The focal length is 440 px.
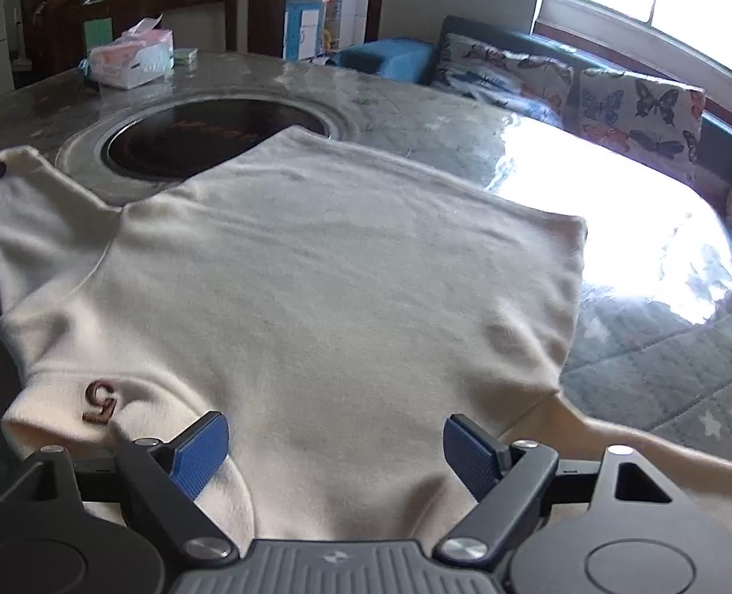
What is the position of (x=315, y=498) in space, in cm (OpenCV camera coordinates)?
(-1.8, 7.5, 15.0)

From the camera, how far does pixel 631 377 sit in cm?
22.3

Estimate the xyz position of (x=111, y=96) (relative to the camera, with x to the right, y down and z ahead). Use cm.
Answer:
(-35.8, -29.4, 50.1)

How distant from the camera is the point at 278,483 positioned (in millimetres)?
153

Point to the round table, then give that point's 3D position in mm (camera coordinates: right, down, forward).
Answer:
(674, 355), at (213, 37, 243)

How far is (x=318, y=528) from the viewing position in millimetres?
142

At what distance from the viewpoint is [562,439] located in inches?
7.04

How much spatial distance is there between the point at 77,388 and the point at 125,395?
0.022 m

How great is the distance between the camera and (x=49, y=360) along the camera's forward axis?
159 mm

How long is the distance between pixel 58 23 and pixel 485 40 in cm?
366.1

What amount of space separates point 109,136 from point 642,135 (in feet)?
6.337

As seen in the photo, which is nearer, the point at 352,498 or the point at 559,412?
the point at 352,498

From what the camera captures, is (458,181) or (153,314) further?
(458,181)

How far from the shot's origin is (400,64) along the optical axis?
4.892 feet

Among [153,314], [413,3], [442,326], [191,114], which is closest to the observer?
[153,314]

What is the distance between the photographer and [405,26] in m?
1.931

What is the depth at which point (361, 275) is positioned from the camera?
25.1 centimetres

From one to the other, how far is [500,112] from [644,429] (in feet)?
1.671
